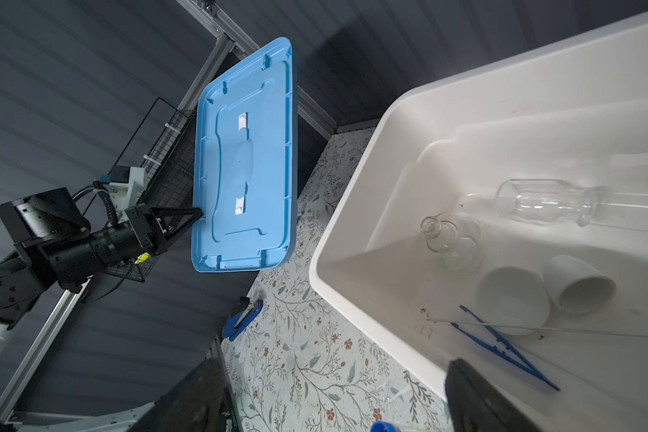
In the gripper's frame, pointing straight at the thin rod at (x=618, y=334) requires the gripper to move down.
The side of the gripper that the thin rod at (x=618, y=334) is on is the right.
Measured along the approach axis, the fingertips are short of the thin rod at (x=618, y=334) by 89 millimetres.
